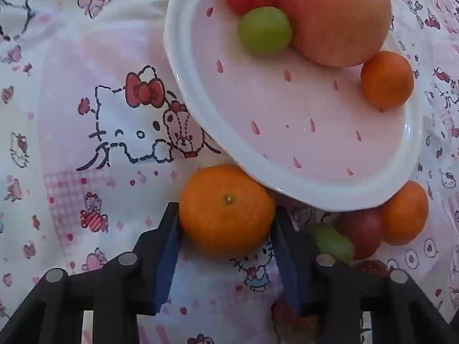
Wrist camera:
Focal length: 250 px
Would a rightward swipe starting at the green grape at (264,30), as seen by the camera, head toward the apple?
yes

To get the apple out of the picture by the shortest sideways route, do I slide it right or left?
right

From the camera's view, is the claim 'the green grape at (264,30) is not right of the red fruit at (363,231)' mistaken?
no

Tap the red fruit at (363,231) on its side farthest from the mandarin at (226,208). Does it scoot left or right as the camera sees it?
left

